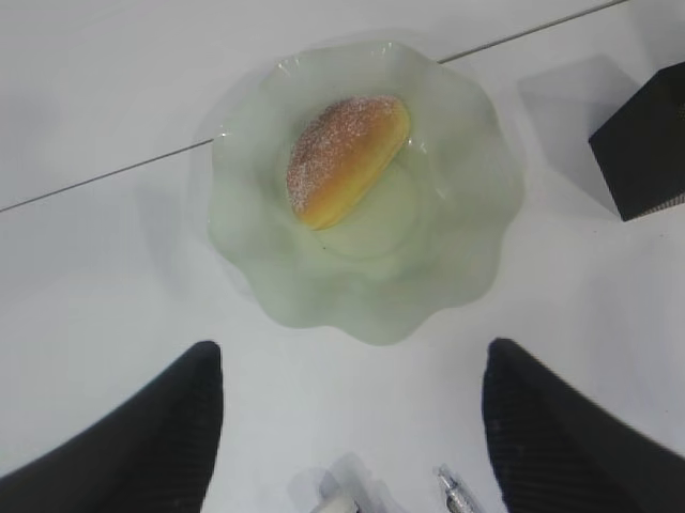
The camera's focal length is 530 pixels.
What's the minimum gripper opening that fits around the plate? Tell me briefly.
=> About 0.214 meters, judging by the image.
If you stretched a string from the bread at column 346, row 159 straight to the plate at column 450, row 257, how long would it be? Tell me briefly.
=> My estimate is 0.106 meters.
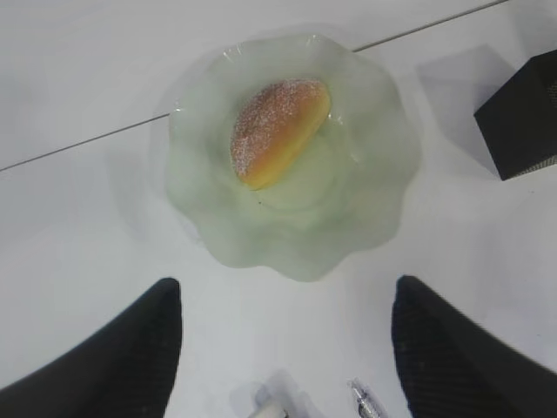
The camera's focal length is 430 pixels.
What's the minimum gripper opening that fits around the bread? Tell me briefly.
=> About 0.063 meters, judging by the image.
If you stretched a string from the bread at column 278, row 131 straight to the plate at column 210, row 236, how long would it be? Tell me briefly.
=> My estimate is 0.106 meters.
